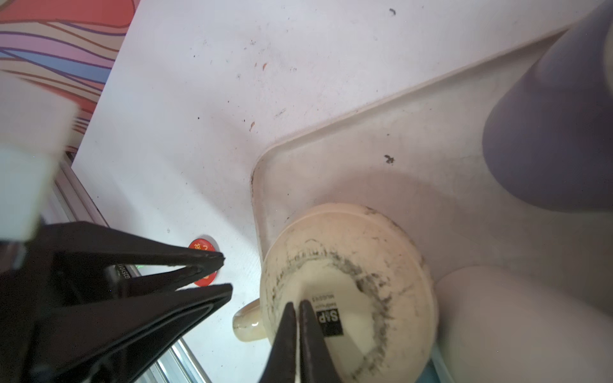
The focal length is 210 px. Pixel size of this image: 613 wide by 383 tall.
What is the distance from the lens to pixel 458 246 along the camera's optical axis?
15.1cm

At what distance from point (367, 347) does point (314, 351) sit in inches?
1.42

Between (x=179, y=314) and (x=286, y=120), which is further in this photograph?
(x=286, y=120)

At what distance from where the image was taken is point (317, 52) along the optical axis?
0.700ft

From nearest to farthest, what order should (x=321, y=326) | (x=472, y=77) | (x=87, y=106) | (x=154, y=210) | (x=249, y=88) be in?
1. (x=321, y=326)
2. (x=472, y=77)
3. (x=249, y=88)
4. (x=154, y=210)
5. (x=87, y=106)

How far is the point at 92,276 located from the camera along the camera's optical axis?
0.352ft

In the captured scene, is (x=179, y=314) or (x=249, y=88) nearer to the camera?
(x=179, y=314)

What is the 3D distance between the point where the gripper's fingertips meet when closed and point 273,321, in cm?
1.9

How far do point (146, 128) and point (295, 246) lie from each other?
12.51 inches

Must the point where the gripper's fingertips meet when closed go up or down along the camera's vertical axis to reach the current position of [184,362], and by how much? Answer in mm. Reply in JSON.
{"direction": "down", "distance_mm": 130}

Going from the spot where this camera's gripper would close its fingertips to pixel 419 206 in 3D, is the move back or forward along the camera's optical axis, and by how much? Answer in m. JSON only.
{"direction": "forward", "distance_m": 0.068}

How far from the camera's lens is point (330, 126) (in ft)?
0.627

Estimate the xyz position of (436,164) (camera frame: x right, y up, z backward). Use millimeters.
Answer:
(107, 19, -161)

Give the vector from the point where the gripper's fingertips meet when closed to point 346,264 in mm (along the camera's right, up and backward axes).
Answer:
(24, 20, -1)

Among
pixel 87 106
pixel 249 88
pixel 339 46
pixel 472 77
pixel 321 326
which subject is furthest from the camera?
pixel 87 106

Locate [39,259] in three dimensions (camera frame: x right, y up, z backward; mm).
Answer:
(-106, -27, -89)

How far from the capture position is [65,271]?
99mm

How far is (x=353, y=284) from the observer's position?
3.65 inches

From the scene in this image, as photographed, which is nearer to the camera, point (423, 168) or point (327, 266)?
point (327, 266)

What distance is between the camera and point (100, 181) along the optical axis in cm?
34.9

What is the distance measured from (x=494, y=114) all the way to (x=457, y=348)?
0.137 m

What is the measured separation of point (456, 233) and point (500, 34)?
0.454 ft

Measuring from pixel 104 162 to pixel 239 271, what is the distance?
30.8 centimetres

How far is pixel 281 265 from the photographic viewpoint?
11.0 cm

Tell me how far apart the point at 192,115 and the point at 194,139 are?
0.100ft

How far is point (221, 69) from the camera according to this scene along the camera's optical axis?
265 millimetres

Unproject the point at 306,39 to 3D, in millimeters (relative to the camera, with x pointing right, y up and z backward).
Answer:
(13, 146, -220)
